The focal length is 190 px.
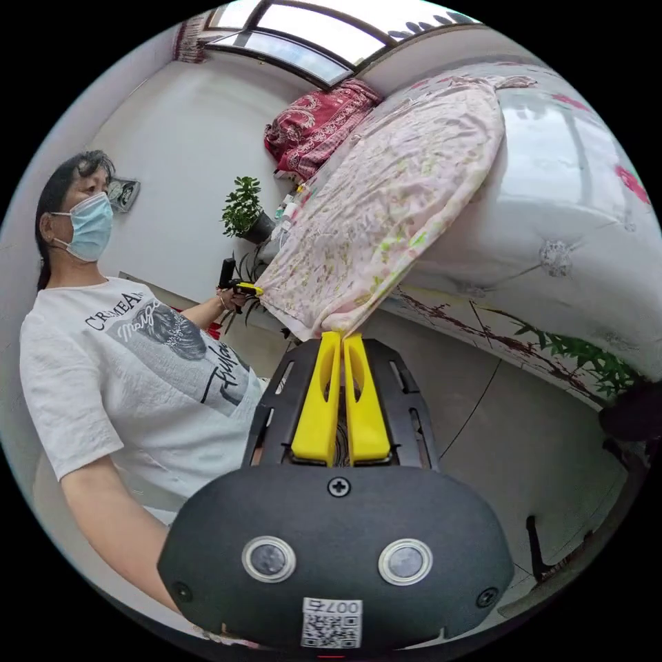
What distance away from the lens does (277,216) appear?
1.296 meters

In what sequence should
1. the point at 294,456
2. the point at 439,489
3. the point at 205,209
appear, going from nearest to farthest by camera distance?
the point at 439,489 → the point at 294,456 → the point at 205,209

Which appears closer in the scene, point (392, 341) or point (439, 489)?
point (439, 489)

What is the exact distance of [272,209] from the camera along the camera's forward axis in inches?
58.95

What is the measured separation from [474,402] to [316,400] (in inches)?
36.18

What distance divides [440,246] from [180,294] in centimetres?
187.8

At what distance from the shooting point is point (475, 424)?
646 millimetres

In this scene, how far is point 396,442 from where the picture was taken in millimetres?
60

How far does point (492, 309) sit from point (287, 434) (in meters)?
0.299

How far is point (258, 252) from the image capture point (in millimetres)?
1456

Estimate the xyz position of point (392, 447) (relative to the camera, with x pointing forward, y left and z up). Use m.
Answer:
(0.060, -0.021, -0.038)

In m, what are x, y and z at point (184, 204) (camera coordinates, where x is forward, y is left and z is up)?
(1.060, 1.209, 1.083)

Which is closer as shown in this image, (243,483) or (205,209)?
(243,483)

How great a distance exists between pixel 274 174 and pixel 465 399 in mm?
2184

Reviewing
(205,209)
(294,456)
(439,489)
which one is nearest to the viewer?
(439,489)

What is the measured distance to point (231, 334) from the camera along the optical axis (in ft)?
6.177

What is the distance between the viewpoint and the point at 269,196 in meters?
1.433

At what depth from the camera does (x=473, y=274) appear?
17.8cm

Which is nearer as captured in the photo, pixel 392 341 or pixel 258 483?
pixel 258 483

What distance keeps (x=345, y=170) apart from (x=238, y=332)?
71.33 inches

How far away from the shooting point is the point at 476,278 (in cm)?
17.9

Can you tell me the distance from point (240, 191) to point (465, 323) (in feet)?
4.798

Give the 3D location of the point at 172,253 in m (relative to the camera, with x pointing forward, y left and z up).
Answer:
(1.169, 1.317, 0.693)
